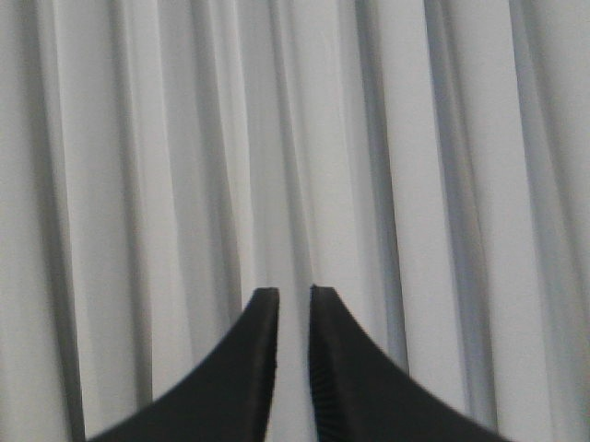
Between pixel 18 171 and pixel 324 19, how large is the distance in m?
0.47

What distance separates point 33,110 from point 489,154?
640 mm

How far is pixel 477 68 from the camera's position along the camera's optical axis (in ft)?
2.04

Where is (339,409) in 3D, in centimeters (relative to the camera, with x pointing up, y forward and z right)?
(-3.1, 7.2, 0.7)

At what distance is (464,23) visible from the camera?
24.44 inches

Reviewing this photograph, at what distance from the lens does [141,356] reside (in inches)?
25.64

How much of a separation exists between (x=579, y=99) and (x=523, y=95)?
71 mm

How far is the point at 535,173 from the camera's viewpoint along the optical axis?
63.8 centimetres

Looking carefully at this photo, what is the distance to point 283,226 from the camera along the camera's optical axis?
64.6 cm

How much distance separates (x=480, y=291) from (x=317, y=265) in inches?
9.30

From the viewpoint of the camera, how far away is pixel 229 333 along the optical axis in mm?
89

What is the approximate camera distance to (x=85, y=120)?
63.3cm

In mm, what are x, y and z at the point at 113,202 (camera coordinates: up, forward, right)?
(11, 640, -250)

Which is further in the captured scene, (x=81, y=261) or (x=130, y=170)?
(x=130, y=170)

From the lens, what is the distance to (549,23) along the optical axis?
0.62 meters

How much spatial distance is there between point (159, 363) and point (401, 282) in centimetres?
35.6

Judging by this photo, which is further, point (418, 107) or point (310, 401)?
point (310, 401)

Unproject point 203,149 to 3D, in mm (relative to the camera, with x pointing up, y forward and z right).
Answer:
(88, 656, -128)

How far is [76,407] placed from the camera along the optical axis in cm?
65.3

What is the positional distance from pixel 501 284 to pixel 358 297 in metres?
0.20
